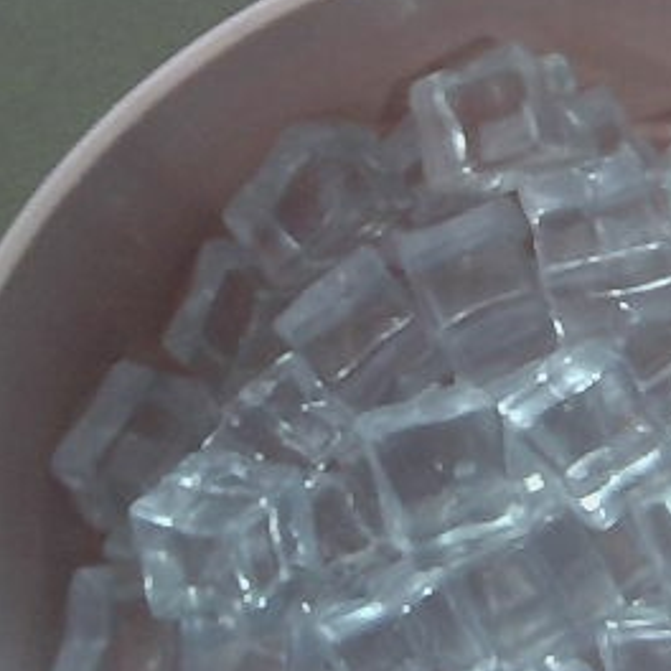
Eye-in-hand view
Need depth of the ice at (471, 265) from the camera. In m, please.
0.206 m
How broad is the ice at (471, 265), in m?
0.020 m
